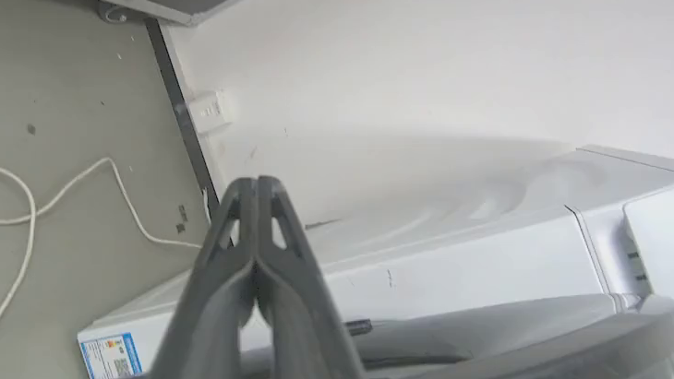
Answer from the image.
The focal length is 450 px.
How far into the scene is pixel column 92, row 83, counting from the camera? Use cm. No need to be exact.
about 91 cm
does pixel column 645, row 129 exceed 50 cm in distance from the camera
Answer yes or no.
yes
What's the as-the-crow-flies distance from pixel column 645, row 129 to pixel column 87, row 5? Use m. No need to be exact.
about 1.22 m
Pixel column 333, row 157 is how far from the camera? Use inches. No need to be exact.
about 45 in
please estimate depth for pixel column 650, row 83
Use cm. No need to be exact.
about 96 cm
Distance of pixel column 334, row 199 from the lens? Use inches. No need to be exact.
about 45 in
